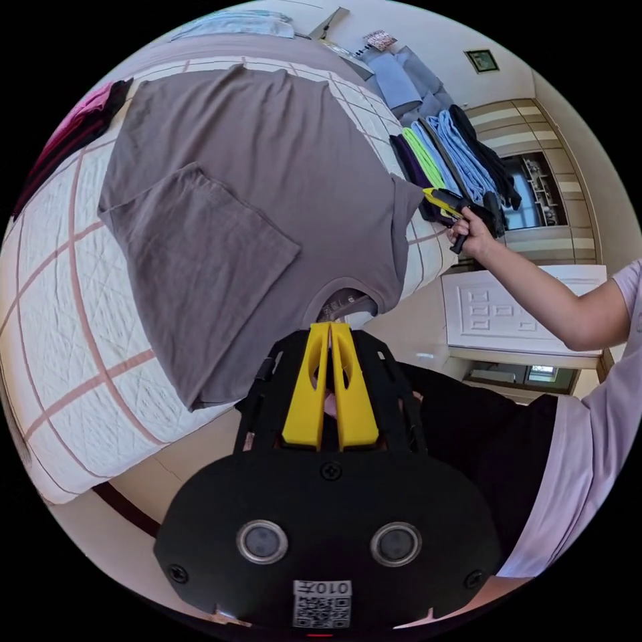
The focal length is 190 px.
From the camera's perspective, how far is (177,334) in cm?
18.3

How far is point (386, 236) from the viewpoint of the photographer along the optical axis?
38.8 centimetres

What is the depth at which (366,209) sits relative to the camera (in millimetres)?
353

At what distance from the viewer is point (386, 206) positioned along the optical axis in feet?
1.287

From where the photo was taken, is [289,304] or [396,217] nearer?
[289,304]

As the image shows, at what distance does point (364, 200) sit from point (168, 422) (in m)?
0.537

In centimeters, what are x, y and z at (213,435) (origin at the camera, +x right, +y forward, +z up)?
(-53.4, 73.3, -53.3)

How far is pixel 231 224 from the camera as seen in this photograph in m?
0.213

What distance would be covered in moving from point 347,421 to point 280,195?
31.5 cm

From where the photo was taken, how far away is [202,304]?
0.200 meters

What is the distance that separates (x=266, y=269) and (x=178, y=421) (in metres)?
0.249

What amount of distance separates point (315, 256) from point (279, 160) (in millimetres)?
191

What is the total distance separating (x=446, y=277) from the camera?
1907mm

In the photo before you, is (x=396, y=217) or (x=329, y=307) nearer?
(x=329, y=307)

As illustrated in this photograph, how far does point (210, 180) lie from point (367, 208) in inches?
12.26

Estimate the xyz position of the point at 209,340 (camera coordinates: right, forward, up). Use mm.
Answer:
(-139, 206, -17)

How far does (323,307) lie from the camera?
11.55 inches

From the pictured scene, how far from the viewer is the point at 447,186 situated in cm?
41.6

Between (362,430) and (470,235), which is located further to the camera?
(470,235)

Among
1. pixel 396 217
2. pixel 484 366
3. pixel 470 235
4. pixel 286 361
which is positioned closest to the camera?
pixel 286 361

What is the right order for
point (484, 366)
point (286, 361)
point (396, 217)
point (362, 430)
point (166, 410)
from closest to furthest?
point (362, 430), point (286, 361), point (166, 410), point (396, 217), point (484, 366)

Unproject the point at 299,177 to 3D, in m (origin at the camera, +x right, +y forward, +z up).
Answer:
(-0.040, 0.266, 0.262)

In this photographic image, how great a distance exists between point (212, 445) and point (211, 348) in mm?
870
